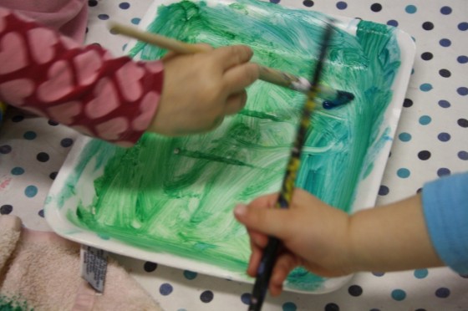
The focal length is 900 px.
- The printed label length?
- Approximately 3.6 centimeters
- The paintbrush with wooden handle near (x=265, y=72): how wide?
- Approximately 1.1 centimeters
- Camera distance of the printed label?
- Approximately 69.2 centimeters
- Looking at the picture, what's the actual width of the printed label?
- Approximately 2.0 centimeters
